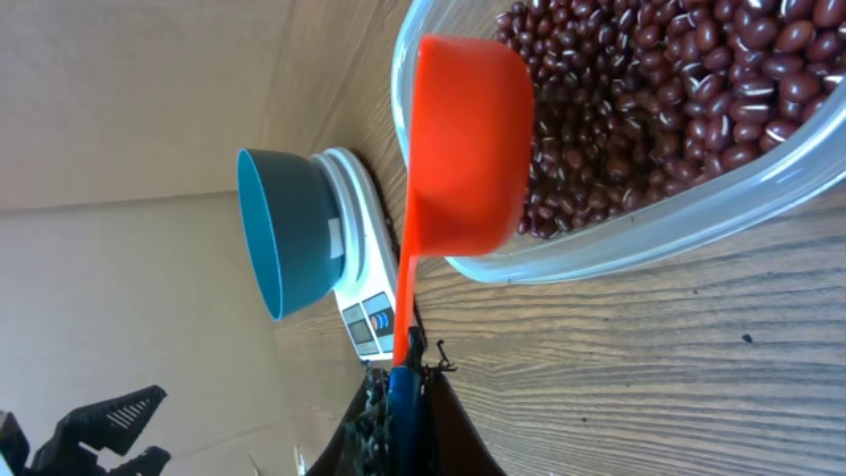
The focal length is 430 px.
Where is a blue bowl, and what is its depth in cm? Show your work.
Position in the image: (286, 198)
Edges: (277, 152), (307, 304)
Size in the image = sqrt((307 - 277)^2 + (304 - 152)^2) = 155 px
True size: about 13.7 cm
Depth = focal length * true size / size in the image = 430 * 13.7 / 155 = 38.0 cm
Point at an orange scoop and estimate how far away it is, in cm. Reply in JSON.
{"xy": [471, 110], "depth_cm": 10.3}
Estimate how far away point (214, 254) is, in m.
1.12
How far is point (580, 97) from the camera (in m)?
0.15
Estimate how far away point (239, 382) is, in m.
1.07
